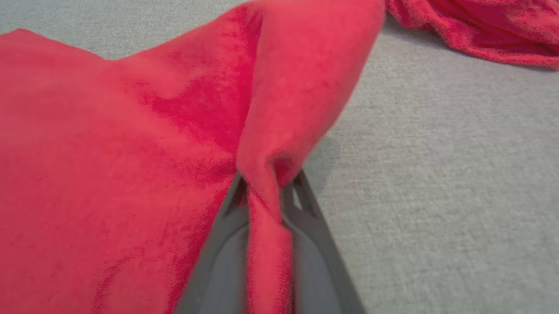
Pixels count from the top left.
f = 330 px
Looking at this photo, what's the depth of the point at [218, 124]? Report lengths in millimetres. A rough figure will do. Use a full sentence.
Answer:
The camera is separated from the point at [218, 124] by 123 mm.
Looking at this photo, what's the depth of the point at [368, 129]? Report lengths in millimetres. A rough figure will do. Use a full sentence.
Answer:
The camera is separated from the point at [368, 129] by 163 mm.
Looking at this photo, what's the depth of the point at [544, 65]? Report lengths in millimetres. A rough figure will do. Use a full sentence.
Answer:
The camera is separated from the point at [544, 65] by 202 mm.
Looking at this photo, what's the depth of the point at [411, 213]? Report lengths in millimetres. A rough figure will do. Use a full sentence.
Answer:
The camera is separated from the point at [411, 213] by 135 mm.
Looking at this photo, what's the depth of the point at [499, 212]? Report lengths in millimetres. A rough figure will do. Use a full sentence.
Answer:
The camera is separated from the point at [499, 212] by 138 mm.
